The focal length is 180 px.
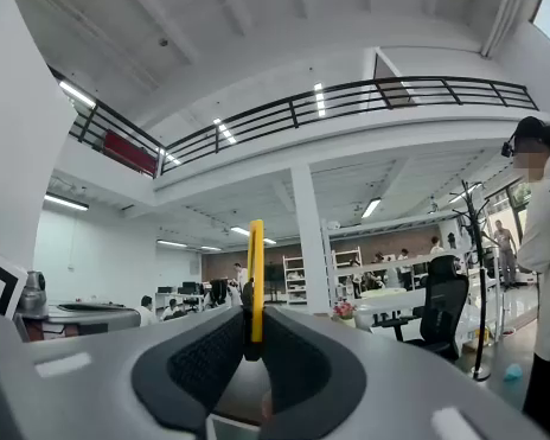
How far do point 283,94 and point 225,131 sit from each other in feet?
10.10

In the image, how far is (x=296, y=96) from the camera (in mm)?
2374

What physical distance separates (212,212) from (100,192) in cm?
222.5

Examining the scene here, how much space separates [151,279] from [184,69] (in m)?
4.76

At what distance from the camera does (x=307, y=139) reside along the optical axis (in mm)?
1905

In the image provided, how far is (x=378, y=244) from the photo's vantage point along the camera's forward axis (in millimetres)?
5100

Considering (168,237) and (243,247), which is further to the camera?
(243,247)

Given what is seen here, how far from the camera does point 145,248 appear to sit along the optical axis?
133.65 inches

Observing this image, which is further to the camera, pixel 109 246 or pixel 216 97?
pixel 216 97

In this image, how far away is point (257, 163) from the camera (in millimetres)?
2081

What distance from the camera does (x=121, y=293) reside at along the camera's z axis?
2.62 meters

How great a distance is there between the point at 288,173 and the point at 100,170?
249.9 centimetres

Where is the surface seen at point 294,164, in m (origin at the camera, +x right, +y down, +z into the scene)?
(0.223, -0.621, 1.953)

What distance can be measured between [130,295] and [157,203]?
2.16 metres

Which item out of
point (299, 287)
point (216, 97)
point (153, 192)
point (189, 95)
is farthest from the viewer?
point (299, 287)

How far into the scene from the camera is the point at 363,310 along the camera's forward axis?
1.57 meters

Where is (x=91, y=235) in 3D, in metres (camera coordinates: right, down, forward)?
(-3.297, 0.267, 2.277)

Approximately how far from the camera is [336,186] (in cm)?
313.3

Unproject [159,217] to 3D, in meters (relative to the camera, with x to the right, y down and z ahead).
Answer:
(-2.709, -0.066, 3.694)

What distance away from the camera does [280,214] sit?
422.6 cm

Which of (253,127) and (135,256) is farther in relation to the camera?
(135,256)

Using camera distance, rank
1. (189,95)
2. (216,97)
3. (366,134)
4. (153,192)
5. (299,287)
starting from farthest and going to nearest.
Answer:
(299,287)
(216,97)
(189,95)
(153,192)
(366,134)

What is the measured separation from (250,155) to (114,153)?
2167 mm
